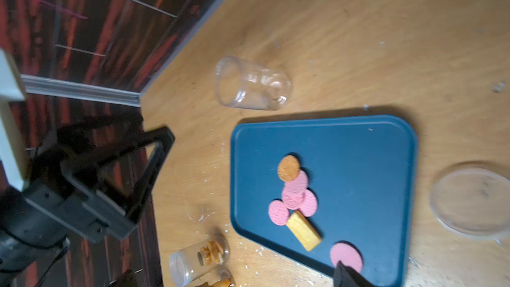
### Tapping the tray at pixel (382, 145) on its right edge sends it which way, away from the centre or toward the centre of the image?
toward the centre

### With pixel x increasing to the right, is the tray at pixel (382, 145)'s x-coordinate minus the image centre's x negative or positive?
positive

